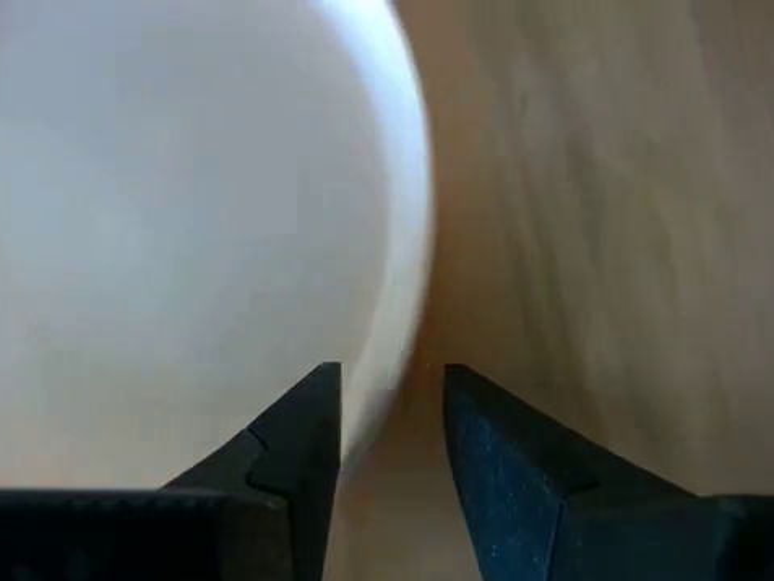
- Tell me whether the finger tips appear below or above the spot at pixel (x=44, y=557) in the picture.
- above
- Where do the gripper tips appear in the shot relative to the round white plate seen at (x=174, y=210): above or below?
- below
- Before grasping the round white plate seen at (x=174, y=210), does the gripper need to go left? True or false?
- true
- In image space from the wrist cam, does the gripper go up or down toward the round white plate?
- up
